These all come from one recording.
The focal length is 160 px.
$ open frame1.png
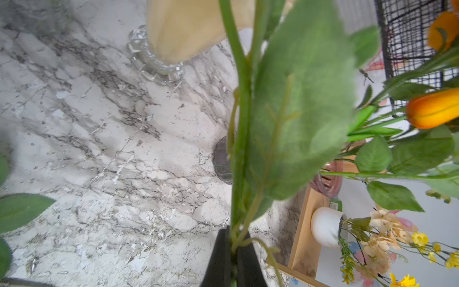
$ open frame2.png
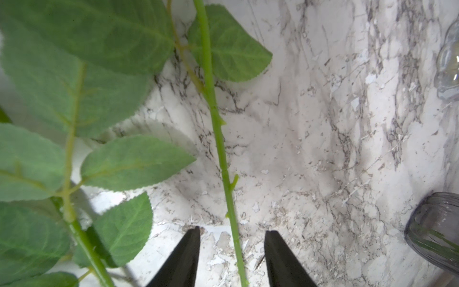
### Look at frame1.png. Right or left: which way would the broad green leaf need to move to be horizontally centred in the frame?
left

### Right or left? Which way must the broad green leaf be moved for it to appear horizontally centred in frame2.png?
right

